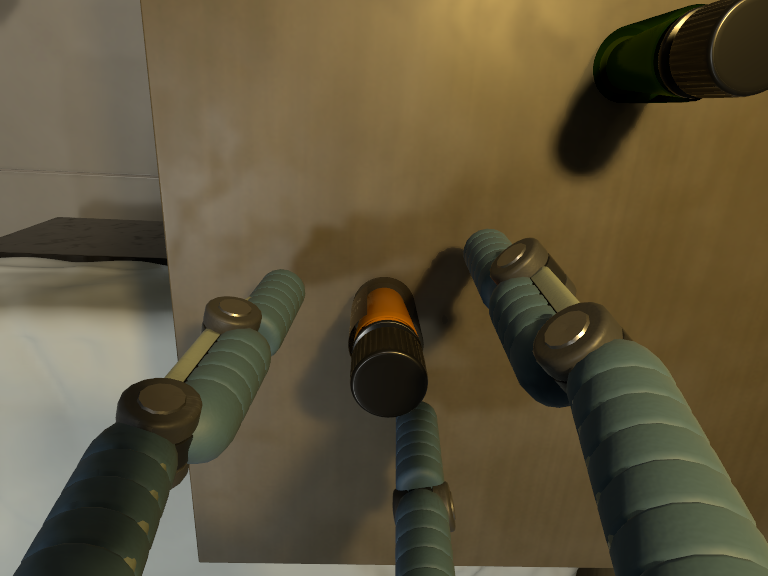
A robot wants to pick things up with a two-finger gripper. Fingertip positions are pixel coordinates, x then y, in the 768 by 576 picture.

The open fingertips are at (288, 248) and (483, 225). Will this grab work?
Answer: No

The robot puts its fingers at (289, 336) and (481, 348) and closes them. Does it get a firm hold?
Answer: Yes

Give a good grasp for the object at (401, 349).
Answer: [[321, 338], [452, 333]]

